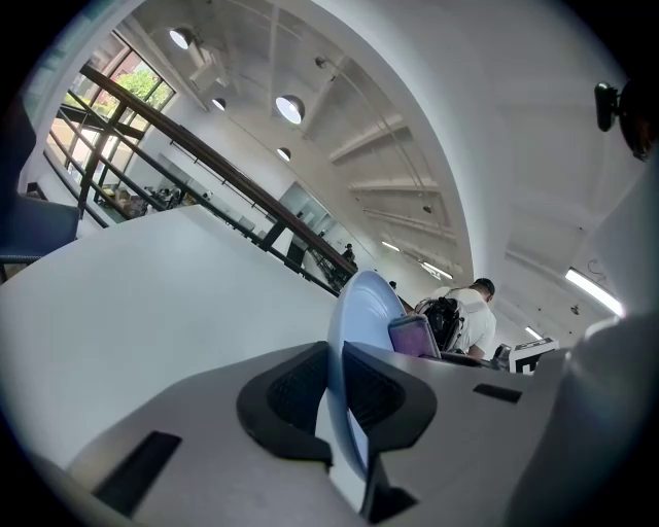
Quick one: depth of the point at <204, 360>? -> From the viewpoint of this photo, the point at <204, 360> is 0.18 m away.
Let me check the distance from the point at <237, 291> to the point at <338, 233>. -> The straight-line distance between the point at <237, 291> and the point at <338, 233> is 6.27 m.
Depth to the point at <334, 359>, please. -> The scene depth at the point at <334, 359> is 0.10 m.
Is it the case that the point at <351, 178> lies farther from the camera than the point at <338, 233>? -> no
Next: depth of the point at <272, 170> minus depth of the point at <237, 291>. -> The depth gap between the point at <237, 291> and the farther point at <272, 170> is 4.43 m.
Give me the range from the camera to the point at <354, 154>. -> Along the camera's viewing axis, the point at <354, 154> is 4.09 m out.
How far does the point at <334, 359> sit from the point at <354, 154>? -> The point at <354, 154> and the point at <334, 359> are 5.38 m apart.
